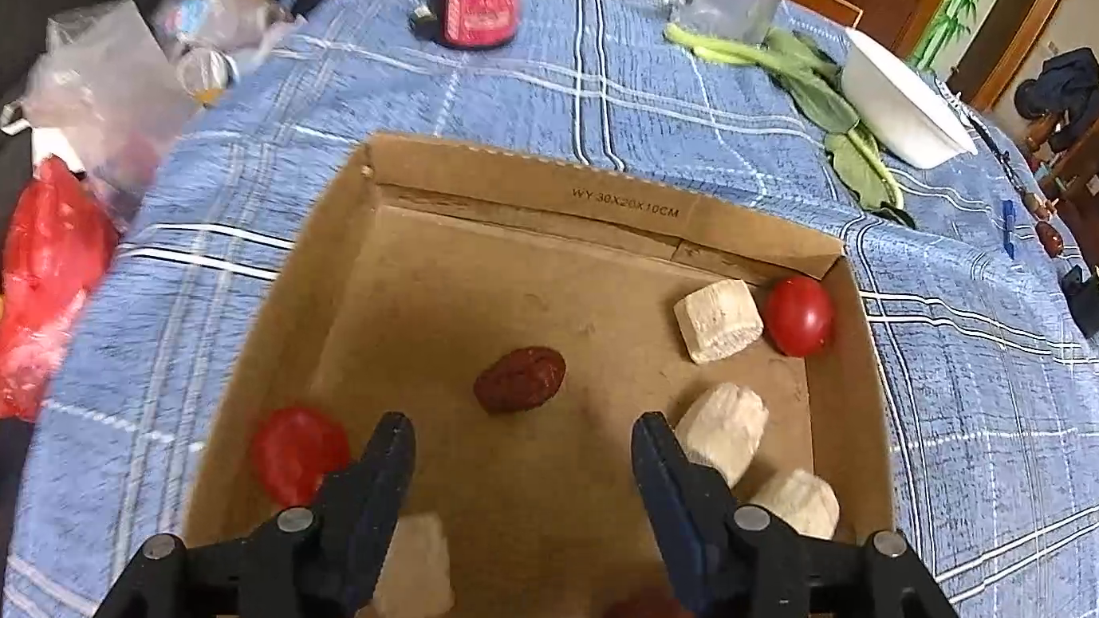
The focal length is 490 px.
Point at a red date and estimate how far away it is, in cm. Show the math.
Location: (520, 379)
Edge pixels: (479, 404), (563, 358)
Apparent size = √((563 − 479)² + (404 − 358)²) = 96 px
Actual size ≈ 3.1 cm
Depth = focal length × actual size / apparent size = 490 × 3.1 / 96 = 15.8 cm
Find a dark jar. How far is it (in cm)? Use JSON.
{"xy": [474, 1], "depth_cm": 24.7}
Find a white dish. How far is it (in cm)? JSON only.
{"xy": [905, 108], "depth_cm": 25.5}
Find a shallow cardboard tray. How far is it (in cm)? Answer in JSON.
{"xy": [526, 180], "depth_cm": 17.9}
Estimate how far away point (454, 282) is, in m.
0.185
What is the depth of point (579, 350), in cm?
17.6
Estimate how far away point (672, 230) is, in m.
0.186
